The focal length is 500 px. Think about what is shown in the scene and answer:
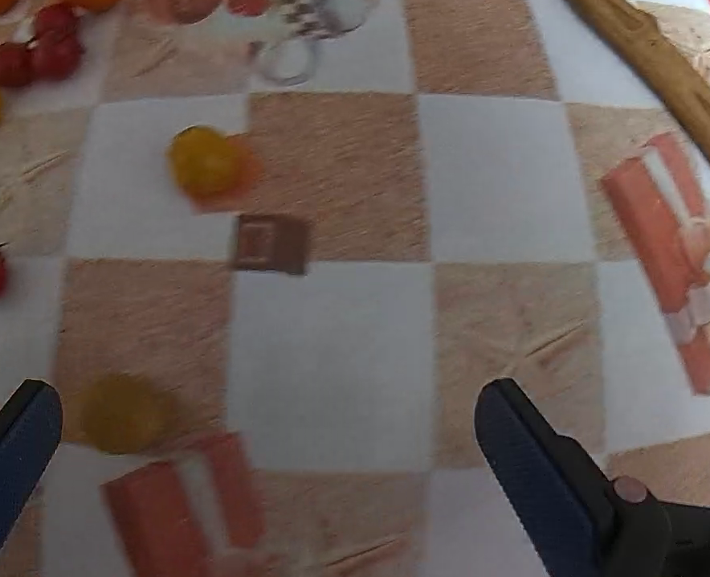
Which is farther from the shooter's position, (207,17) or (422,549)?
(207,17)

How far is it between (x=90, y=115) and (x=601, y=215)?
20.4cm

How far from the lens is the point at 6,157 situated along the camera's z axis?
0.165 meters

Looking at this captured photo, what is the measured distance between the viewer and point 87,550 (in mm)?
132

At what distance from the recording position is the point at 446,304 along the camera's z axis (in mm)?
158

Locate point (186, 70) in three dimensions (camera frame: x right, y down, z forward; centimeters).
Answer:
(-6.6, -8.8, 17.6)

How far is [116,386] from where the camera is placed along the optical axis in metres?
0.135

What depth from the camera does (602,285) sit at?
16.1cm

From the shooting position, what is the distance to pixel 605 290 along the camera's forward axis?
16.1 cm

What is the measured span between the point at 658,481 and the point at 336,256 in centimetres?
14.5

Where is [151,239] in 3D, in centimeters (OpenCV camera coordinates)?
(-7.0, -1.7, 15.9)

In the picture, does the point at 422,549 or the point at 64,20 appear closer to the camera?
the point at 422,549

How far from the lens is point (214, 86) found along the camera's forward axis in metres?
0.174

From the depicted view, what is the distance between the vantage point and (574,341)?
0.157 metres

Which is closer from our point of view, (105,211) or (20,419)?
(20,419)

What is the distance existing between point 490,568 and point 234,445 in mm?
93

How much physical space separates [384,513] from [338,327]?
0.199 ft

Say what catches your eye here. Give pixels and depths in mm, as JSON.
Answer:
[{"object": "yellow tomato", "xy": [122, 414], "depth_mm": 131}]
